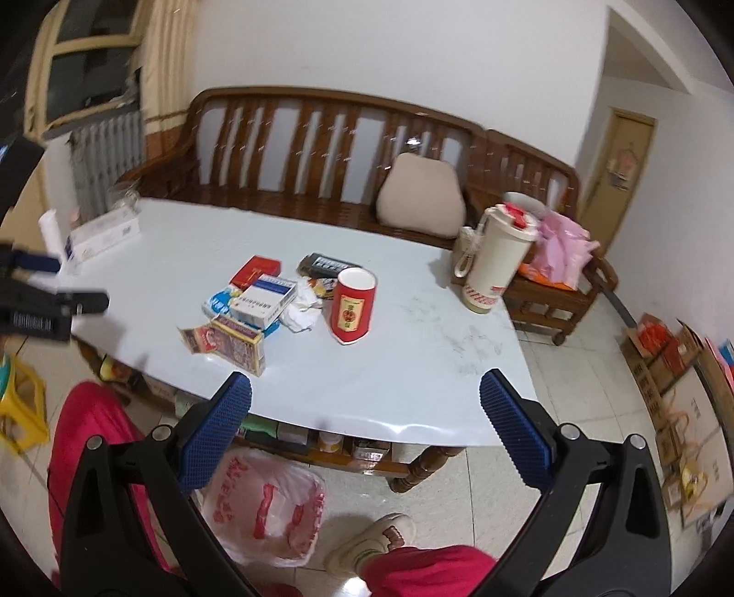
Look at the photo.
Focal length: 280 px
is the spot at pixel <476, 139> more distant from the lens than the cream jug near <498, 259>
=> Yes
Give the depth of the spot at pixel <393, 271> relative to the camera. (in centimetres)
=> About 55.3 cm
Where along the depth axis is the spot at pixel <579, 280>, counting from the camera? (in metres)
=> About 1.166 m
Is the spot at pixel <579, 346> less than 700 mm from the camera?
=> No
